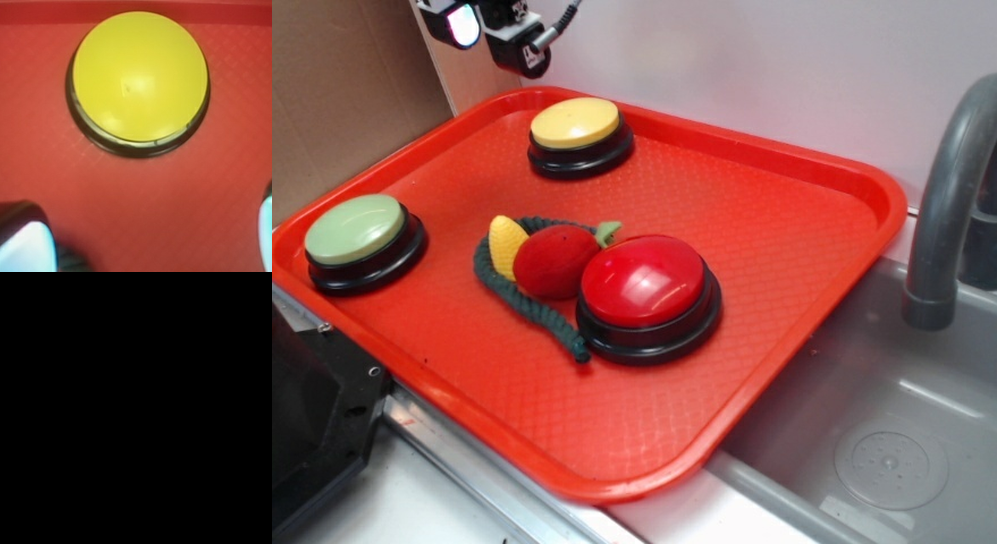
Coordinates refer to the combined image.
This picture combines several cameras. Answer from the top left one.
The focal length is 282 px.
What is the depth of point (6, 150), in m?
0.165
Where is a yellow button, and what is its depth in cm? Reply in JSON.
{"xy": [138, 77], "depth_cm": 14.1}
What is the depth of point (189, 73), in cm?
14.6
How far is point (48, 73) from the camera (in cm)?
17.4
